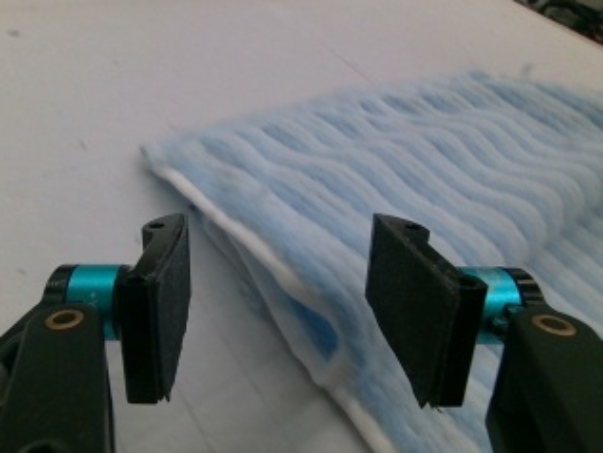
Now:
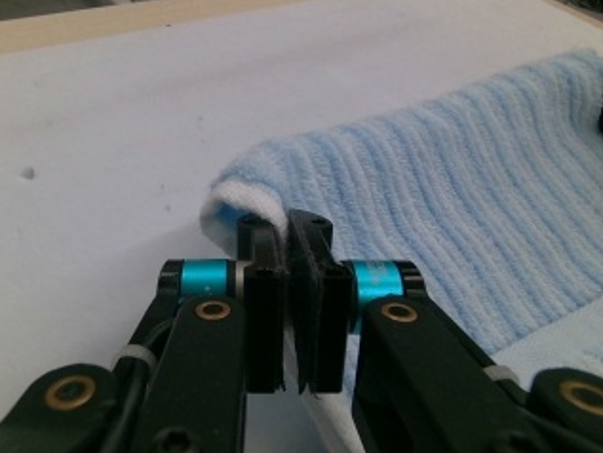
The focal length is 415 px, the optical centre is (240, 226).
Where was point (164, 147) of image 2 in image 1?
[121, 32]
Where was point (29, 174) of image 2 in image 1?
[14, 33]
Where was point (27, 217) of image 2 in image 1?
[9, 56]
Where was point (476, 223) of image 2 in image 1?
[356, 98]
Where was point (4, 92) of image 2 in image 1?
out of view
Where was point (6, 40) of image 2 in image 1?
out of view
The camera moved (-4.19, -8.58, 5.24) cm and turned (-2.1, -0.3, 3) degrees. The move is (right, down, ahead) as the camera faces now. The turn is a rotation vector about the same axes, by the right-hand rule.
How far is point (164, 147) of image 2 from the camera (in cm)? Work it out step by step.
Match in image 1: (121, 32)
Lens distortion: small
Corrected for the turn = (121, 32) rotated by (2.1, 0.3, -3) degrees = (111, 20)
Disparity in y = 20 - 147 = -127 px
Pixels from centre = 20 - 226 = -206 px
Depth = (focal length · move down - pixels from centre · move ahead) / disparity = (415 · (-8.58) - (-206) · 5.24) / (-127) = (-3560.7 - (-1079.44)) / (-127) = -2481.26 / (-127) = 19.5 cm
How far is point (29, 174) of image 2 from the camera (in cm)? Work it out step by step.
Match in image 1: (14, 33)
Lens distortion: small
Corrected for the turn = (14, 33) rotated by (2.1, 0.3, -3) degrees = (3, 27)
Disparity in y = 27 - 174 = -147 px
Pixels from centre = 27 - 226 = -199 px
Depth = (focal length · move down - pixels from centre · move ahead) / disparity = (415 · (-8.58) - (-199) · 5.24) / (-147) = (-3560.7 - (-1042.76)) / (-147) = -2517.94 / (-147) = 17.1 cm
